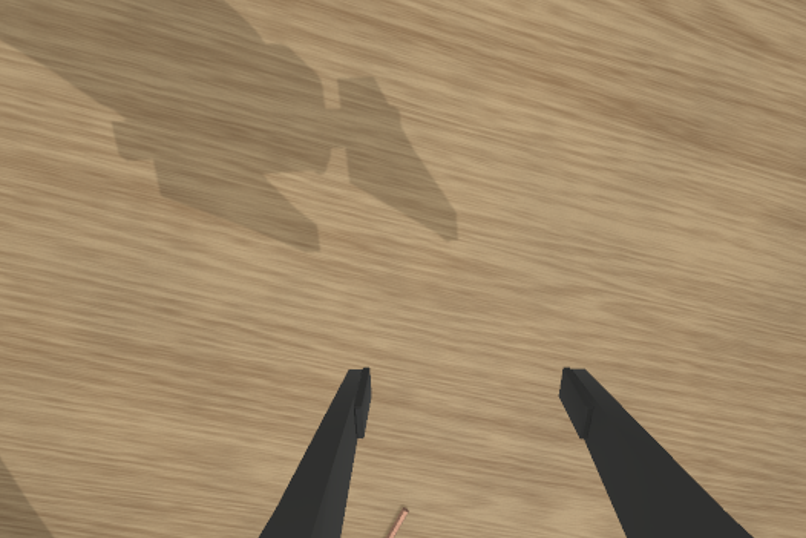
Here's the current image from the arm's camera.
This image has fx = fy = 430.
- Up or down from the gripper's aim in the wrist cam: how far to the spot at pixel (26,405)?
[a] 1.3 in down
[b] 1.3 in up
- a
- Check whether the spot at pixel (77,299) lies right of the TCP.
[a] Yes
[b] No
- b
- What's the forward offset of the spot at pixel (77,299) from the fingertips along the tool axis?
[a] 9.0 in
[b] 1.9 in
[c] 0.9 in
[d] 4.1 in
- b
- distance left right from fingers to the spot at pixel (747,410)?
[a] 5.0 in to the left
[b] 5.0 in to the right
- b
